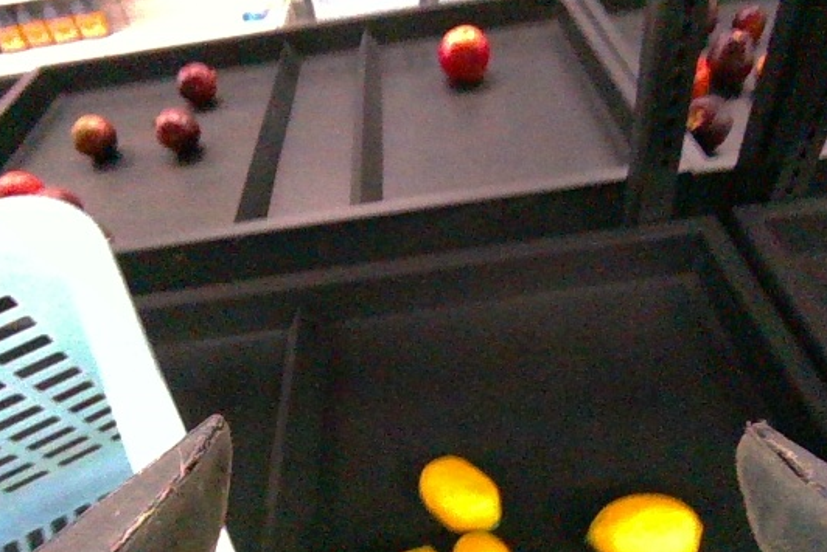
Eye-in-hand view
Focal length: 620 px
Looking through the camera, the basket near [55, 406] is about 318 mm away.
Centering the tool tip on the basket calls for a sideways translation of 205 mm left.
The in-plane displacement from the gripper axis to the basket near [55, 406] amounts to 205 mm left and 135 mm down.
